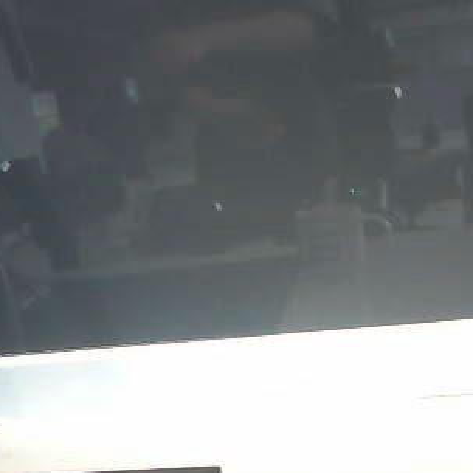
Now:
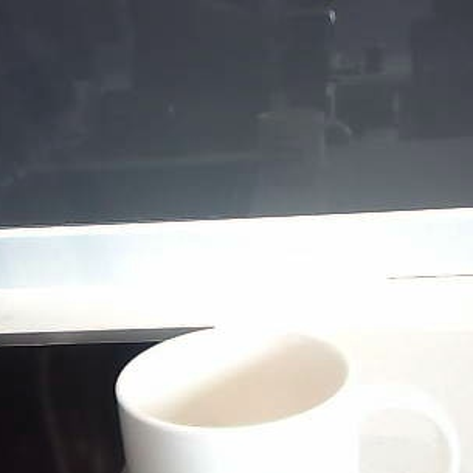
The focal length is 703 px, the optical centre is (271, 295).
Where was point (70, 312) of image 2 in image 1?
[73, 447]
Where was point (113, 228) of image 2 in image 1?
[122, 352]
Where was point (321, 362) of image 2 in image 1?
out of view
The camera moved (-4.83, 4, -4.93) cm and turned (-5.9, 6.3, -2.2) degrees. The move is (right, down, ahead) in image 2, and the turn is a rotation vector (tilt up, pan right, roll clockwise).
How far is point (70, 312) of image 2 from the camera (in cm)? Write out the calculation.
In image 1: (73, 447)
Lens distortion: small
Corrected for the turn = (73, 447) rotated by (5.9, -6.3, 2.2) degrees = (-14, 368)
Shift in x = -14 - 70 = -84 px
Pixels from centre = -14 - 271 = -285 px
Depth = (focal length * move right - pixels from centre * move ahead) / shift = (703 * (-4.83) - (-285) * (-4.93)) / (-84) = (-3395.49 - 1405.05) / (-84) = -4800.54 / (-84) = 57.1 cm
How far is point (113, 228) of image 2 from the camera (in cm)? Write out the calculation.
In image 1: (122, 352)
Lens distortion: small
Corrected for the turn = (122, 352) rotated by (5.9, -6.3, 2.2) degrees = (39, 273)
Shift in x = 39 - 113 = -74 px
Pixels from centre = 39 - 271 = -232 px
Depth = (focal length * move right - pixels from centre * move ahead) / shift = (703 * (-4.83) - (-232) * (-4.93)) / (-74) = (-3395.49 - 1143.76) / (-74) = -4539.25 / (-74) = 61.3 cm
